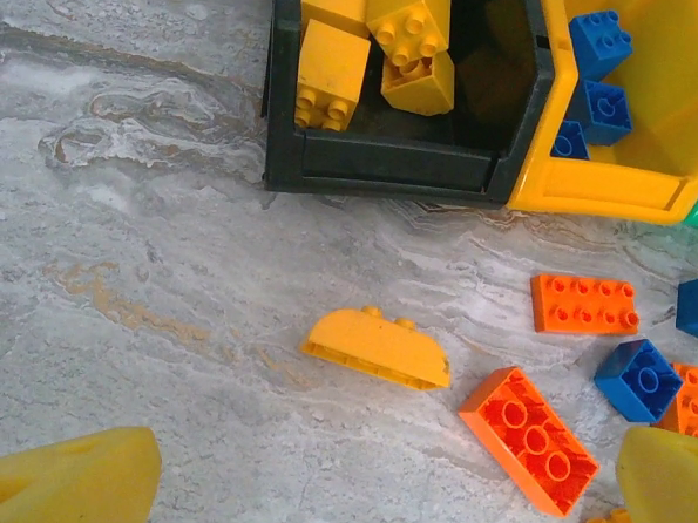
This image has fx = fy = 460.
(1) If this photo were printed on thin paper and viewed through the back against a light, would the curved yellow lego at (373, 345) appear to the right or left of the orange brick at (571, 304)?
A) right
B) left
Solution: A)
(2) Suppose a hand presses on the camera-view left side of the orange brick at (571, 304) and shoves it sideways; will the orange brick at (571, 304) go toward the gripper or away from the gripper?
A) toward the gripper
B) away from the gripper
Solution: B)
